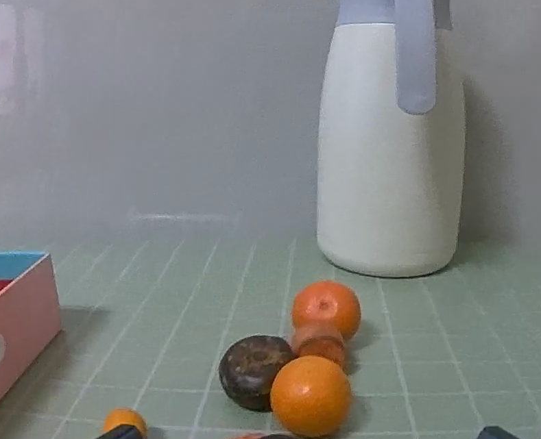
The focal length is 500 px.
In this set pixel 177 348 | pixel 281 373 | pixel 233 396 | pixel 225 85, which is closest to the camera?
pixel 281 373

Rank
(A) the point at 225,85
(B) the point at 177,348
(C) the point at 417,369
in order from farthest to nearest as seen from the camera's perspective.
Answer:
1. (A) the point at 225,85
2. (B) the point at 177,348
3. (C) the point at 417,369

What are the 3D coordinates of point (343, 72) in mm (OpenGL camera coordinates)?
(55, 116, -383)

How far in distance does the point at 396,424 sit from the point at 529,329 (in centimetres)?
14.8

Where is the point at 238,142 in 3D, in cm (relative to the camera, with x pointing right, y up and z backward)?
(-3.2, 7.8, -51.3)

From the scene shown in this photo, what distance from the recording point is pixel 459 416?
22.9 centimetres

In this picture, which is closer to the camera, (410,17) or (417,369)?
(417,369)

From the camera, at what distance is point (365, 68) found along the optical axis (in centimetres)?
36.9

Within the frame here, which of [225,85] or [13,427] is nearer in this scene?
[13,427]

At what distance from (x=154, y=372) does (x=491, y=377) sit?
0.642 ft

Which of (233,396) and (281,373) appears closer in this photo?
(281,373)

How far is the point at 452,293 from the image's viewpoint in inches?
14.67

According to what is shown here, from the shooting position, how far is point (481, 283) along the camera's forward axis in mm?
391

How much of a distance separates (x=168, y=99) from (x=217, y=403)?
1.143 ft

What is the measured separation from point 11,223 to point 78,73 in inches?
7.84

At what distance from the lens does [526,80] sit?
458 millimetres

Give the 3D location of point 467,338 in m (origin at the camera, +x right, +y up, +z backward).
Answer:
(0.128, -0.075, -0.306)

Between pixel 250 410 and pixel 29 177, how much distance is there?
43.8 centimetres

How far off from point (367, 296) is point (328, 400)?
0.565 feet

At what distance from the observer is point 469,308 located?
0.347 meters

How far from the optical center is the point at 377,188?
1.264 ft

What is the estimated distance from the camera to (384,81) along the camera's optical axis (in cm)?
36.2

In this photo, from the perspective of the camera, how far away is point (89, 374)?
0.919 ft
